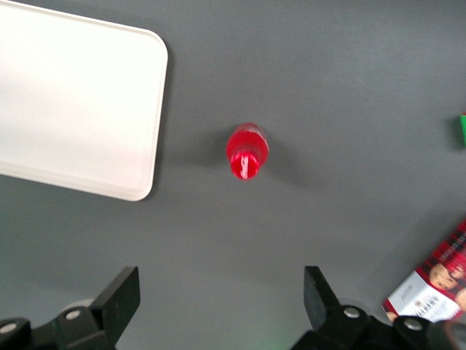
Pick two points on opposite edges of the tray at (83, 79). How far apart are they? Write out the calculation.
Physical size ~ 27.1 cm
Edge pixels: (65, 186), (85, 18)
Size in the image = sqrt((85 - 65)**2 + (186 - 18)**2) = 169 px
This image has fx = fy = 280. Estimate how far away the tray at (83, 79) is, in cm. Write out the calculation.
Depth = focal length * physical size / size in the image = 280 * 27.1 / 169 = 44.9 cm
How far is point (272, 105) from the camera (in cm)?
43.7
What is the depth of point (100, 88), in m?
0.437
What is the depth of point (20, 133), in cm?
45.9
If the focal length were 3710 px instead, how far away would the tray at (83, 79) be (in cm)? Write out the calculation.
Depth = focal length * physical size / size in the image = 3710 * 27.1 / 169 = 594.9 cm
